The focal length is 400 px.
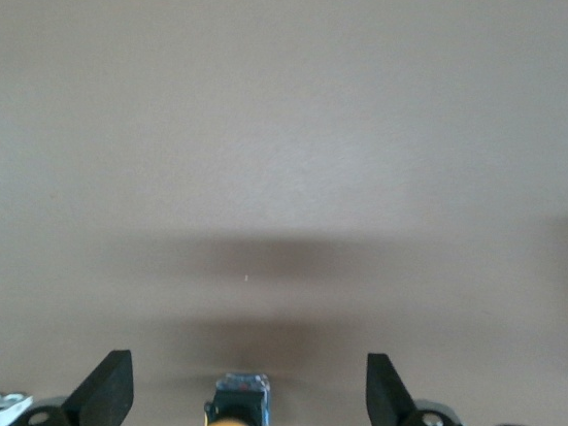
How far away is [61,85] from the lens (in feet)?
0.93

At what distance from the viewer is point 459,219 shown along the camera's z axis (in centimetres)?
27.7

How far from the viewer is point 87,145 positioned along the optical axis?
284 millimetres

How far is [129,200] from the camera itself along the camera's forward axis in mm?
283

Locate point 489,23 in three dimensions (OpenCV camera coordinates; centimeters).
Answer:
(14.1, -13.0, 27.5)

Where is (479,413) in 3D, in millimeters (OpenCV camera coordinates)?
(138, 141, 278)

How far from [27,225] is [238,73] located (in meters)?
0.19

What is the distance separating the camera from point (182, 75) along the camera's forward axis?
0.28m

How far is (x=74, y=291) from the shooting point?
0.28 m

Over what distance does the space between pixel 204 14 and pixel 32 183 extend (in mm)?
173

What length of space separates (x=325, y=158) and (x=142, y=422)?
23.1 cm

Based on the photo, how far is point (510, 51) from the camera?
27.5 centimetres

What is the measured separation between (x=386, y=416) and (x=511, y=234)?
206 mm

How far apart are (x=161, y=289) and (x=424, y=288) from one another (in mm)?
186

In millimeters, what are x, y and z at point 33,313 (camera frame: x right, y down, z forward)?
(-183, 73, 286)

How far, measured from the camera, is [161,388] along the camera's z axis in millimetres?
284

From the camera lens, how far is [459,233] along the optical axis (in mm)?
277

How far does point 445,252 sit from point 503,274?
0.04 m
